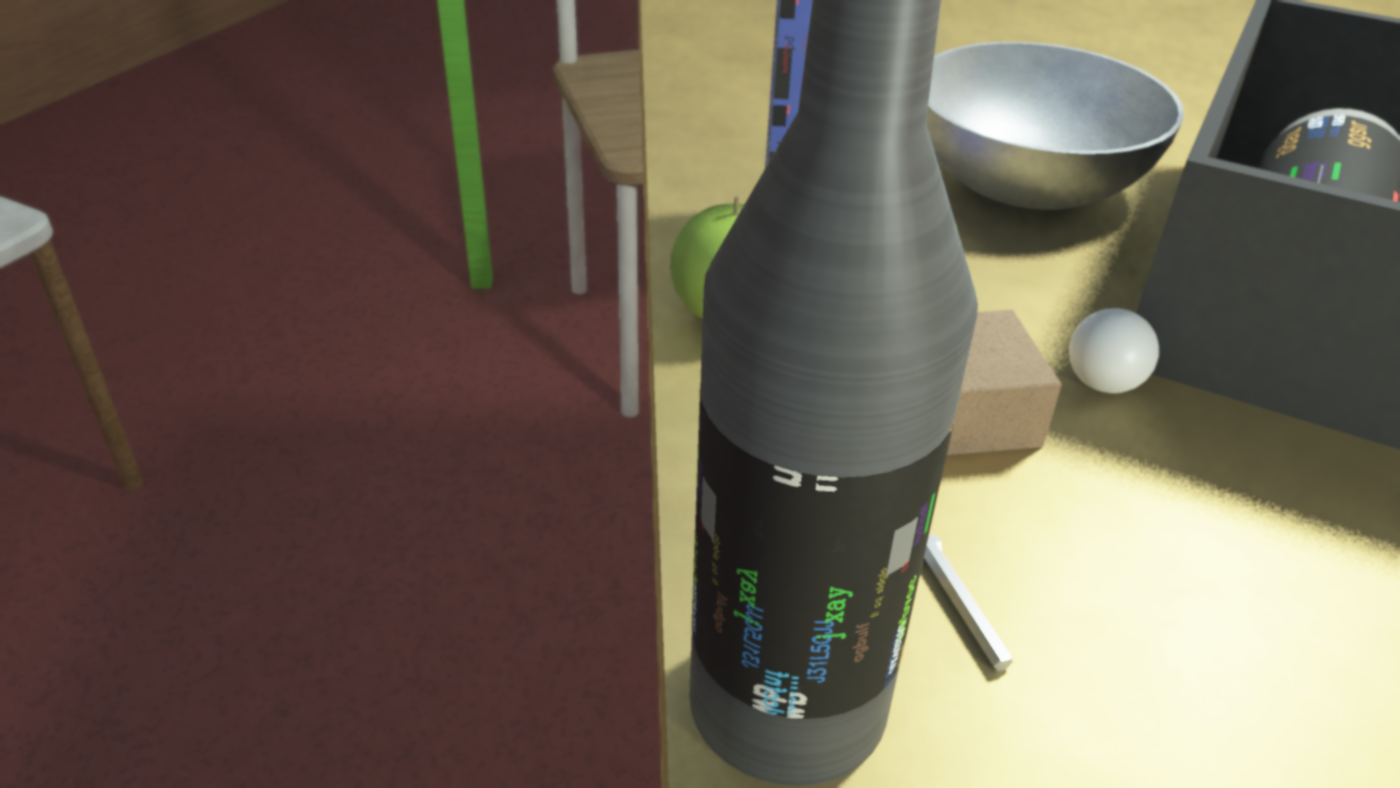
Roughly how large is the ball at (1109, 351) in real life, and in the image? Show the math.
True size ≈ 4.2 cm
Opposite edges: (1069, 351), (1158, 351)
Apparent size = 1158 - 1069 = 89 px
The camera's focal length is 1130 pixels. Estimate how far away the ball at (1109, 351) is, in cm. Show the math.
Depth = focal length · true size / apparent size = 1130 · 4.2 / 89 = 53.3 cm
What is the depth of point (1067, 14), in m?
1.003
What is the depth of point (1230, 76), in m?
0.605
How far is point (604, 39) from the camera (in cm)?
315.3
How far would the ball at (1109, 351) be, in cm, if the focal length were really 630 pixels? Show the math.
Depth = focal length · true size / apparent size = 630 · 4.2 / 89 = 29.7 cm
